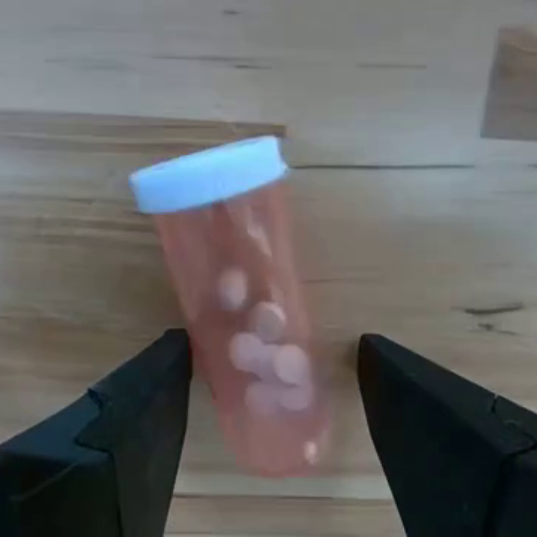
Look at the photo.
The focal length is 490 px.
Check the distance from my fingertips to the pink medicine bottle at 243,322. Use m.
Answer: 0.014m
